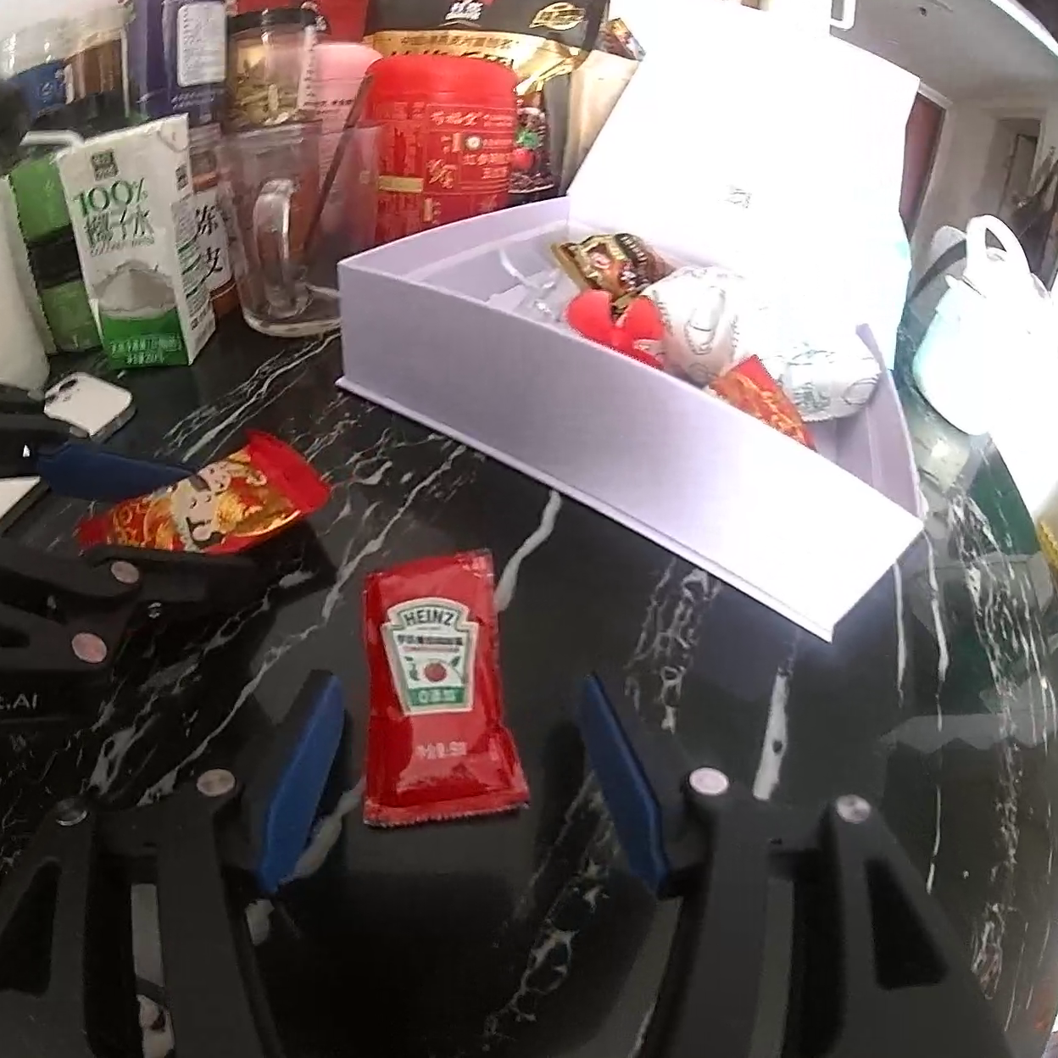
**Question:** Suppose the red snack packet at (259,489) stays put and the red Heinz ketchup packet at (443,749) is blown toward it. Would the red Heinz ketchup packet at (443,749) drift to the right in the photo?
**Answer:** no

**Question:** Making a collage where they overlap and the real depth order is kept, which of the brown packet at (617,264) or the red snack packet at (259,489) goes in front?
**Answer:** the red snack packet

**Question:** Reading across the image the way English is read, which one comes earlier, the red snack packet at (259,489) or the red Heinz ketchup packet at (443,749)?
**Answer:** the red snack packet

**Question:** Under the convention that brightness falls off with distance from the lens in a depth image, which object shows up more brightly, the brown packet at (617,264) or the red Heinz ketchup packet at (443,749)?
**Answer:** the red Heinz ketchup packet

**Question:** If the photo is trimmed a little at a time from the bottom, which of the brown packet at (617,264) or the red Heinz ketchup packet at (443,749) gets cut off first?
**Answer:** the red Heinz ketchup packet

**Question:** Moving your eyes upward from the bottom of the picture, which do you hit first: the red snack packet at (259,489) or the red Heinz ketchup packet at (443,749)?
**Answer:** the red Heinz ketchup packet

